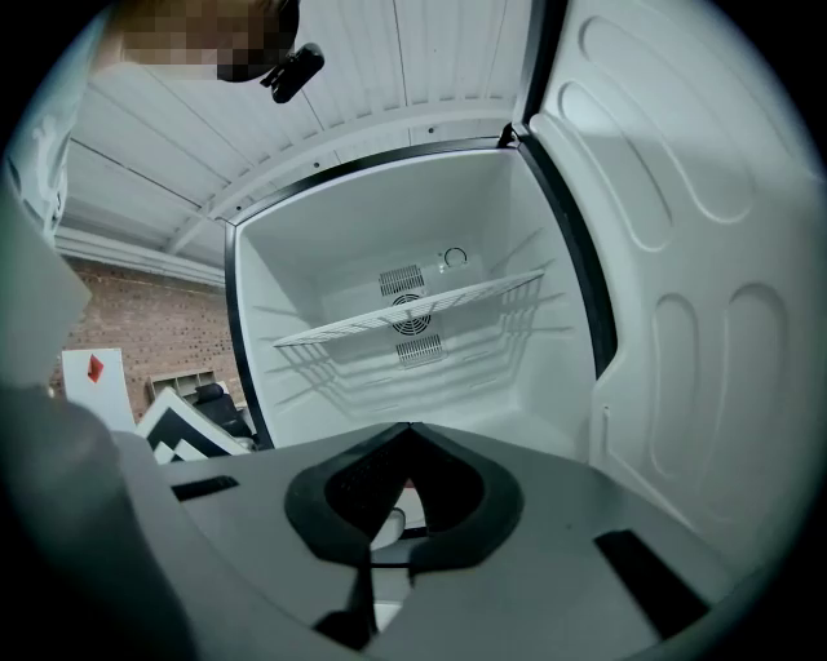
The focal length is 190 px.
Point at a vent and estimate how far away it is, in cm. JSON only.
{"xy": [403, 279], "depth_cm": 39.2}
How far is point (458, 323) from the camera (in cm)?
38.4
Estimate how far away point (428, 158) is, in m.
0.183
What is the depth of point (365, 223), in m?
0.270
